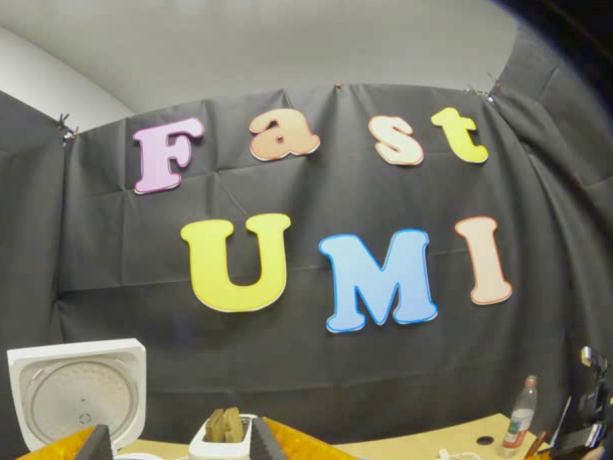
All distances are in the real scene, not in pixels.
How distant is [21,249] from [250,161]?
919 mm

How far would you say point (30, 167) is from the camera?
0.93 metres

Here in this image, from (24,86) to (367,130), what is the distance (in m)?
2.33

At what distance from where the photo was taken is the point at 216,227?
1.02m

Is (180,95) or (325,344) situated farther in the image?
(180,95)

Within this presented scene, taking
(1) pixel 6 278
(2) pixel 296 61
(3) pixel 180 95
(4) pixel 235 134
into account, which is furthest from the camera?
(3) pixel 180 95

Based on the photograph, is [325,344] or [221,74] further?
[221,74]

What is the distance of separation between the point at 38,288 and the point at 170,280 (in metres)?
0.53

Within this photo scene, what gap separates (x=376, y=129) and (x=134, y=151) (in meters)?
0.98

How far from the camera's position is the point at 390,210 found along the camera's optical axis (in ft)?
3.54

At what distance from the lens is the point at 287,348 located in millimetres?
923

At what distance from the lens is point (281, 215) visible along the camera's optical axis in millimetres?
1044

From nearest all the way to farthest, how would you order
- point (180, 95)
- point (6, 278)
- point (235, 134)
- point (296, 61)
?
point (6, 278)
point (235, 134)
point (296, 61)
point (180, 95)

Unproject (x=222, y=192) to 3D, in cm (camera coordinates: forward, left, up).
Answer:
(108.3, 28.1, 14.9)

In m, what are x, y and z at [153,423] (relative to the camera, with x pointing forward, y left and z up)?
(0.805, 0.464, -0.743)

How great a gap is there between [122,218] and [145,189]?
15.6cm

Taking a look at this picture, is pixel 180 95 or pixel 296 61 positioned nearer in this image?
pixel 296 61

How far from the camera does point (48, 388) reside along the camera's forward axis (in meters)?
0.33

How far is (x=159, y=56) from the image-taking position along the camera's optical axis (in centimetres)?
237.0

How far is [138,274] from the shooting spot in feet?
3.20

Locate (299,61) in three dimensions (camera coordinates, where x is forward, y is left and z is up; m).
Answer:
(2.613, -0.117, 1.737)

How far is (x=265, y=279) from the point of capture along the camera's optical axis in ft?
3.20

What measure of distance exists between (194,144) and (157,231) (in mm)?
421
